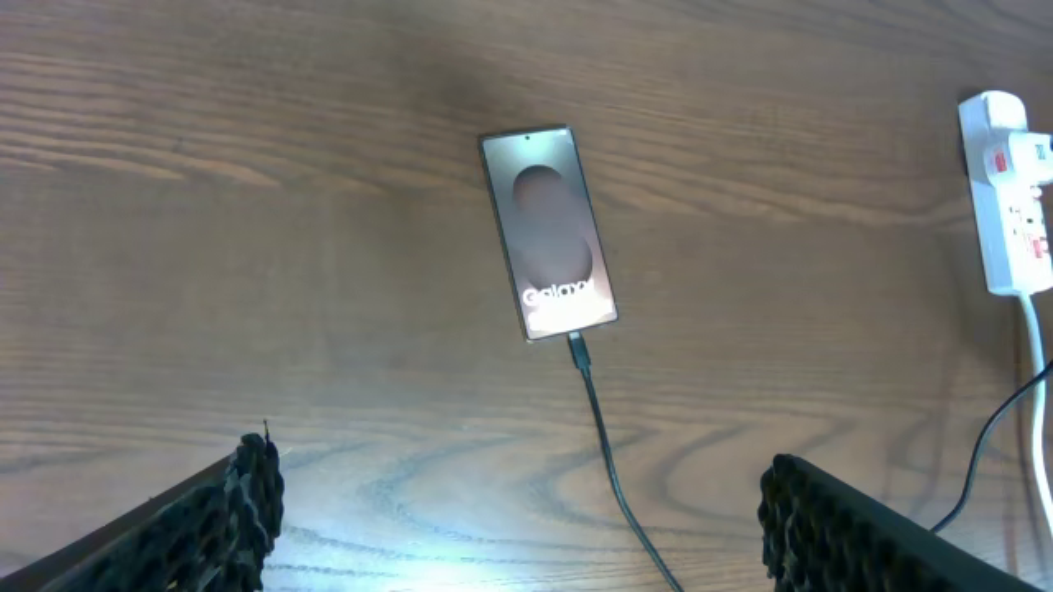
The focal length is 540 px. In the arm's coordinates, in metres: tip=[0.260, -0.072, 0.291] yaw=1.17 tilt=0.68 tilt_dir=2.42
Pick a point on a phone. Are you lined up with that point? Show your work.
Phone: pixel (532, 163)
Where the gripper would land if it went straight down: (421, 417)
Error right in the image ≈ 0.075 m
Error up in the image ≈ 0.197 m
Image right, in the arm's axes = (cos(yaw), sin(yaw)) = (cos(1.17), sin(1.17)) = (0.390, 0.921)
Image up, in the arm's axes = (-sin(yaw), cos(yaw)) = (-0.921, 0.390)
Move = error right × image right + error up × image up = 0.075 × (0.390, 0.921) + 0.197 × (-0.921, 0.390) = (-0.152, 0.146) m
Goal = tip + move = (0.260, -0.072) + (-0.152, 0.146) = (0.108, 0.074) m
Distance to move = √((-0.152)² + 0.146²) = 0.211 m
Lined up (within 0.02 m)? 0.211 ≥ 0.02, so no
